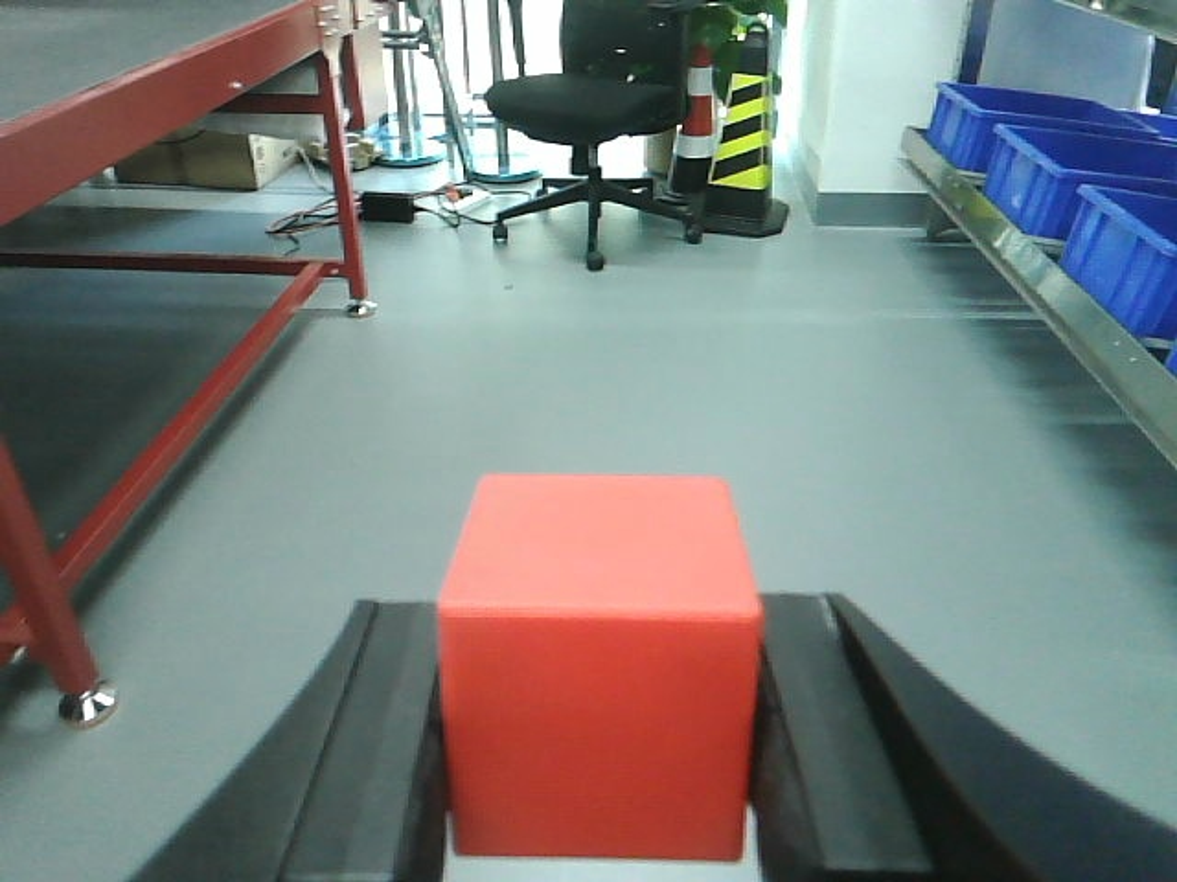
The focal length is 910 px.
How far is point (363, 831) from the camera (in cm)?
8.0
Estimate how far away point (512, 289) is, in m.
2.660
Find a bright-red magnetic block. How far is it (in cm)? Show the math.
Position in the image: (598, 607)
Endpoints: (442, 667), (756, 667)
Size in pixels = 756 − 442 = 314 px
Real size ≈ 3.4 cm
Depth = focal length × real size ÷ size in pixels = 910 × 3.4 ÷ 314 = 9.9 cm
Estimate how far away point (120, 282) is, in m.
2.723
